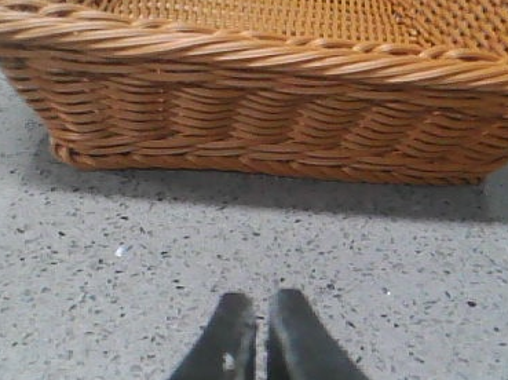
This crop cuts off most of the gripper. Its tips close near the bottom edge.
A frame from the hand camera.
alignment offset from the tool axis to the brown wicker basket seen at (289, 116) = right: 12 mm, then up: 10 mm
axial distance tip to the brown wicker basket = 131 mm
